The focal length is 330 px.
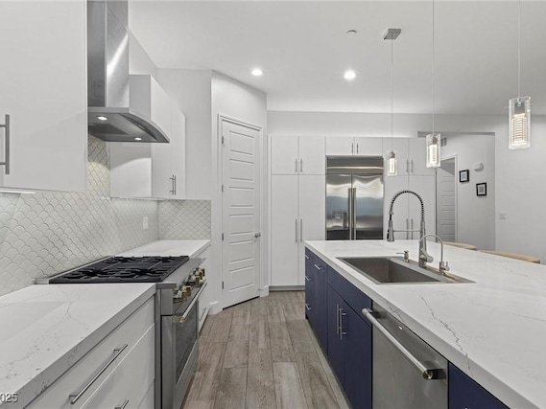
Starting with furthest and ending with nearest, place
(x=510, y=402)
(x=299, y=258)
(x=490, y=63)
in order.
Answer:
(x=299, y=258) > (x=490, y=63) > (x=510, y=402)

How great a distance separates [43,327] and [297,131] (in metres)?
4.97

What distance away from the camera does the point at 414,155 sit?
5.17 m

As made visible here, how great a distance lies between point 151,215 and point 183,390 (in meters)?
1.97

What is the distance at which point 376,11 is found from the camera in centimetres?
267

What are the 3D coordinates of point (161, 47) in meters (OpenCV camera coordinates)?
(-1.11, -1.58, 3.28)

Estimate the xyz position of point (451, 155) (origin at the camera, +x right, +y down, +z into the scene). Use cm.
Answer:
(343, -94, 633)

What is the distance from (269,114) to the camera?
220 inches

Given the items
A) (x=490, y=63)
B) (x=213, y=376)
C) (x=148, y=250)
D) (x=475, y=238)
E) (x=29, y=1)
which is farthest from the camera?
(x=475, y=238)

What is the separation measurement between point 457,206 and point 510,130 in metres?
4.86

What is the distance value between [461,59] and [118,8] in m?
3.44

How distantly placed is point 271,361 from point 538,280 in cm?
189

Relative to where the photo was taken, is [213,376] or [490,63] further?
[490,63]

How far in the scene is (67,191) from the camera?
128 cm

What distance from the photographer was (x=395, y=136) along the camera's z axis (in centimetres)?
568

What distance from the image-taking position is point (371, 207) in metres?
5.03

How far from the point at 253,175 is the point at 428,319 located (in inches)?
136

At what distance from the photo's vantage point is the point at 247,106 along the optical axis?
14.2 feet

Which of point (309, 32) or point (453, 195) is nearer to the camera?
point (309, 32)

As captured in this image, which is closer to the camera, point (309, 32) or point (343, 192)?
point (309, 32)

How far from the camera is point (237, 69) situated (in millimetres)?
3813

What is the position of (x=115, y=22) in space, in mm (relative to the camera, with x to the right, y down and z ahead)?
(-974, -1128, 2022)

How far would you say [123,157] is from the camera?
2.52 meters
